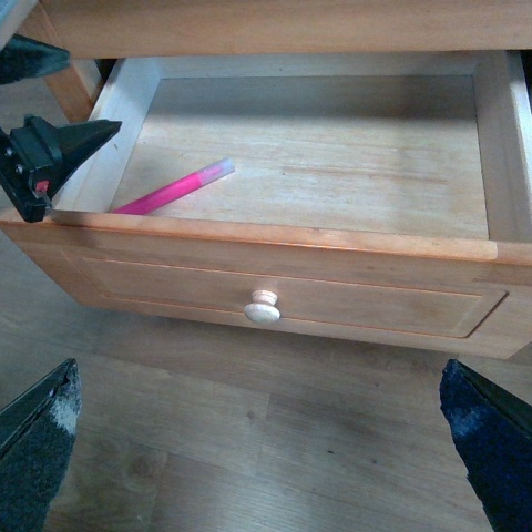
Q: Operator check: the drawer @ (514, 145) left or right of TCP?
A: right
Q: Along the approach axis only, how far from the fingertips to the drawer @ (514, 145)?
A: 23.5 centimetres
